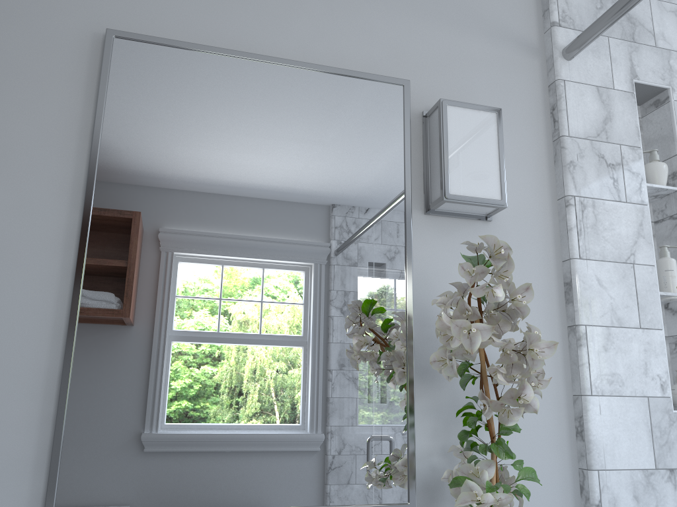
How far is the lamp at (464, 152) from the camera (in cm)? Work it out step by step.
Edge pixels: (464, 102), (464, 217)
True size ≈ 27.4 cm
Size in the image = 217 - 102 = 115 px
Focal length ≈ 590 px
Distance = focal length · true size / size in the image = 590 · 27.4 / 115 = 140.6 cm
